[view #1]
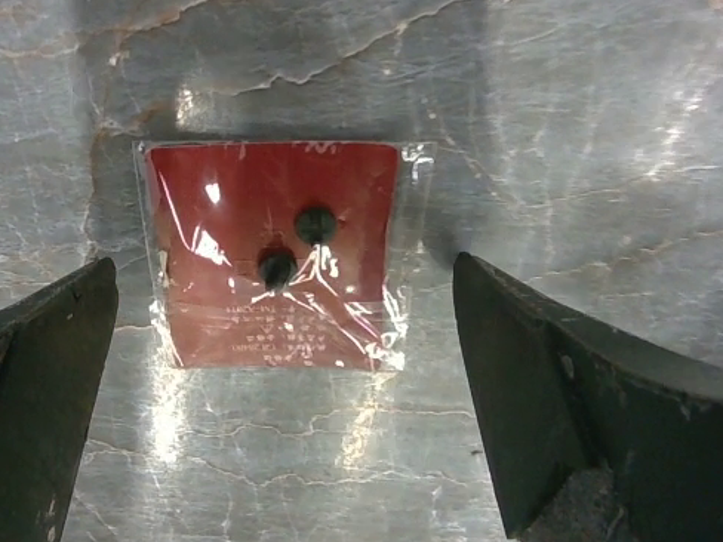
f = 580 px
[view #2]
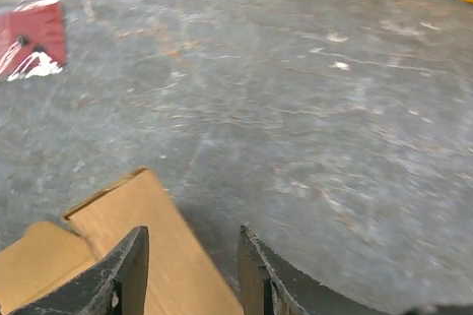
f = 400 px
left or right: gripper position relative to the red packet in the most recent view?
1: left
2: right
2
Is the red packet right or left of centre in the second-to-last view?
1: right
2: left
2
